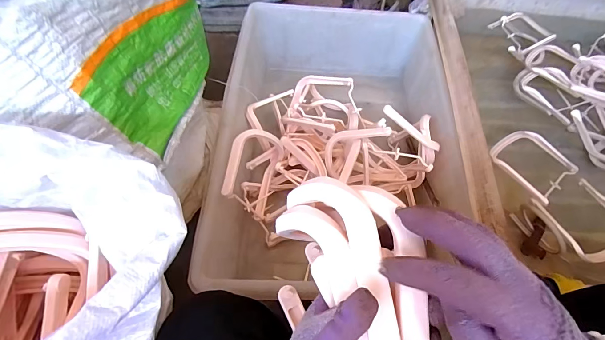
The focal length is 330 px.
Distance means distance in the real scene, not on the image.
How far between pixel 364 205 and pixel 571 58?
1254 mm

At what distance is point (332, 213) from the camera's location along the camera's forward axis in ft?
0.858

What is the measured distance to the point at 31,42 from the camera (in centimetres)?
45.5

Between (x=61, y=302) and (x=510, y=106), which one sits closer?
(x=61, y=302)

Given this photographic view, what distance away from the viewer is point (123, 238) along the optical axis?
0.338 meters

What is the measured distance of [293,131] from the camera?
935 millimetres

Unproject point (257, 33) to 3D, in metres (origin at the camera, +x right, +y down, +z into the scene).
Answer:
(-0.134, -0.423, 1.044)

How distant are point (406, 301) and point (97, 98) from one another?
0.498m

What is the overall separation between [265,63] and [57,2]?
71.9 centimetres

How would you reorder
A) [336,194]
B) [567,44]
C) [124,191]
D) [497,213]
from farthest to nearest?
1. [567,44]
2. [497,213]
3. [124,191]
4. [336,194]

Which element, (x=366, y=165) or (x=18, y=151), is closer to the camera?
(x=18, y=151)

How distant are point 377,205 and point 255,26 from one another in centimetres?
92.3

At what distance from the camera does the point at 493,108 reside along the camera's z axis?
1.015 meters

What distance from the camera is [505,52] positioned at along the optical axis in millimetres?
1117

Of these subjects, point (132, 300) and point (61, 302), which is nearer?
point (132, 300)

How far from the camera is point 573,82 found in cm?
97.5

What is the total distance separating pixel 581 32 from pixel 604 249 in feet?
3.656

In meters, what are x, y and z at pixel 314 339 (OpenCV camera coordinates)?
(0.009, 0.119, 0.225)

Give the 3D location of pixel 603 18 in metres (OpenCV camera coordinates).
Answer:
(1.201, -0.602, 1.212)

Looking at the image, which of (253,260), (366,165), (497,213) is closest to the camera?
(497,213)

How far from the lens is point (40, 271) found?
456 mm

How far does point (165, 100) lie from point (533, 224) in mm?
888

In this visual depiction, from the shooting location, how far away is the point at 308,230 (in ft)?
0.896
